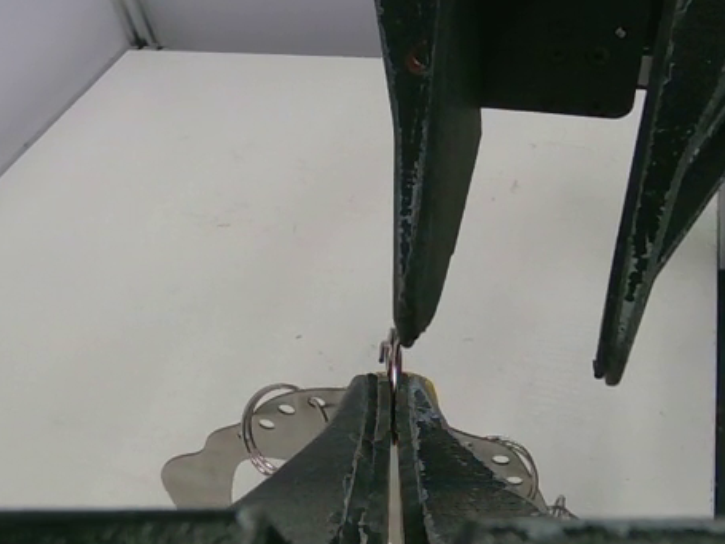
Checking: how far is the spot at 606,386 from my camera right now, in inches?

Around 18 in

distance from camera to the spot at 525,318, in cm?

Around 51 cm

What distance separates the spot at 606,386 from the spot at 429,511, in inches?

Around 17 in

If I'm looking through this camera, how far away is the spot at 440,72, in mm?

Around 153 mm

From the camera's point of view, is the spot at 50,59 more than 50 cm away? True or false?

True

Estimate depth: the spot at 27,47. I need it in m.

Around 0.76 m

